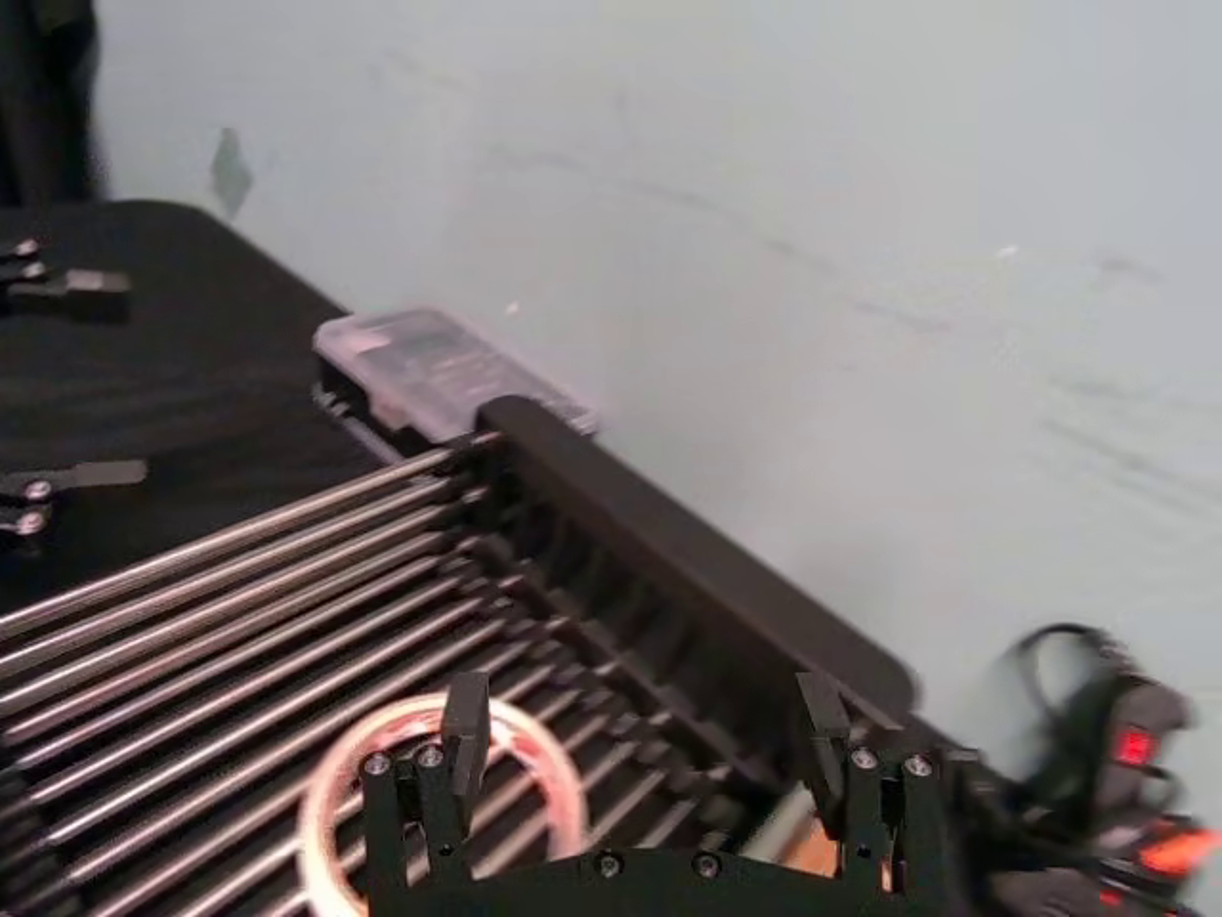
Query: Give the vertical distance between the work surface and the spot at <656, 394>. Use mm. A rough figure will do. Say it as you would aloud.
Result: Seventy-three millimetres.
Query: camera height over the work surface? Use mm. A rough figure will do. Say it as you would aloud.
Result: Two hundred sixty-nine millimetres.
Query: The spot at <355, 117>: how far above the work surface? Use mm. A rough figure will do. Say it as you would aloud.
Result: One hundred forty millimetres.
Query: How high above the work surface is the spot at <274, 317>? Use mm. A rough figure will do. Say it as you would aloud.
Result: Zero millimetres.
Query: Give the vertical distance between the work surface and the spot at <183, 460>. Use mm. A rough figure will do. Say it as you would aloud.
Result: Zero millimetres.
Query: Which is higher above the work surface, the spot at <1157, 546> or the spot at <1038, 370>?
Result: The spot at <1038, 370>.
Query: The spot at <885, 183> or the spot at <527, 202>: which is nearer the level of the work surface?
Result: The spot at <527, 202>.
